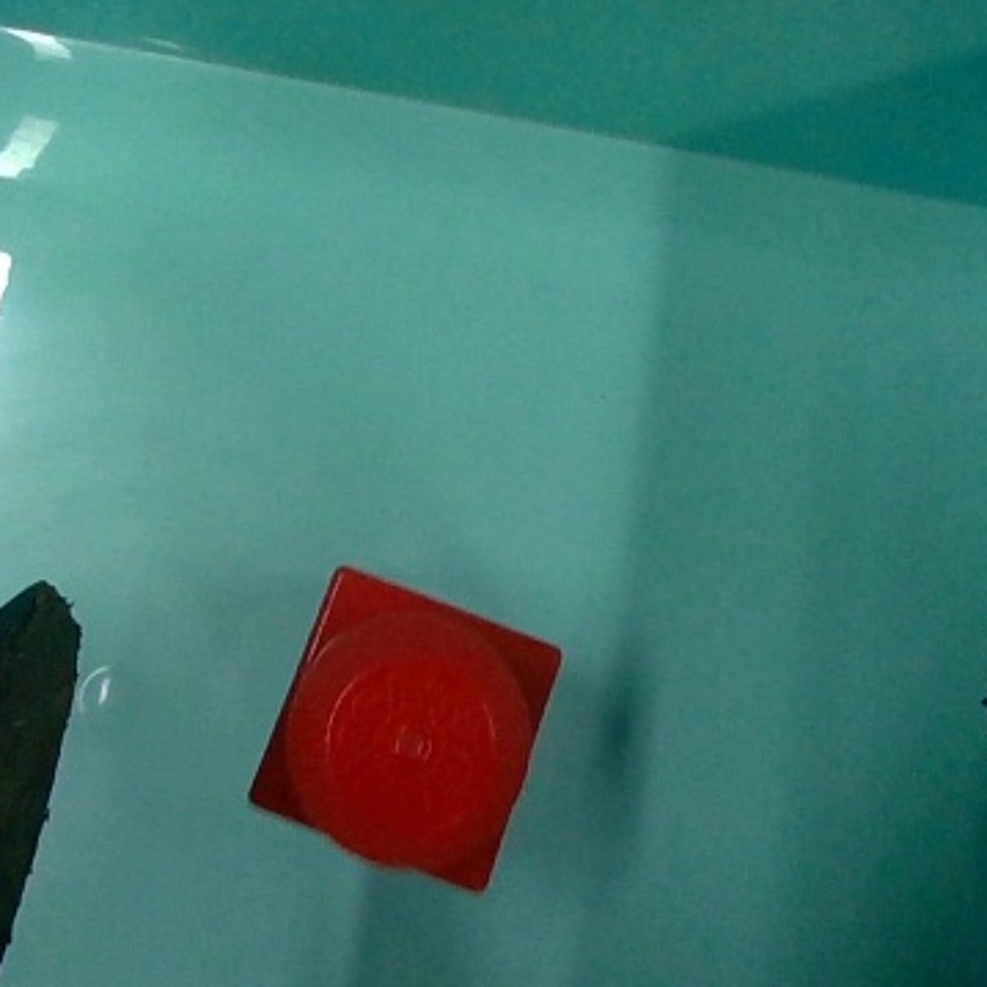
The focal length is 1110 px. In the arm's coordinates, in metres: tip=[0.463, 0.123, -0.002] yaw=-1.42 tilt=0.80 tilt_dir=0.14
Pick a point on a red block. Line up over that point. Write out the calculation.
Red block: pixel (408, 724)
Where the gripper would land: (498, 615)
Error right in the image ≈ -0.010 m
Error up in the image ≈ -0.013 m
Image right, in the arm's axes = (cos(yaw), sin(yaw)) = (cos(-1.42), sin(-1.42)) = (0.150, -0.989)
Image up, in the arm's axes = (-sin(yaw), cos(yaw)) = (0.989, 0.150)
Move = error right × image right + error up × image up = -0.010 × (0.150, -0.989) + (-0.013) × (0.989, 0.150) = (-0.014, 0.008) m
New position = tip + move = (0.463, 0.123) + (-0.014, 0.008) = (0.449, 0.131) m
Length of the move = √((-0.014)² + 0.008²) = 0.016 m
Lined up before the move (within 0.02 m)? 0.016 < 0.02, so yes
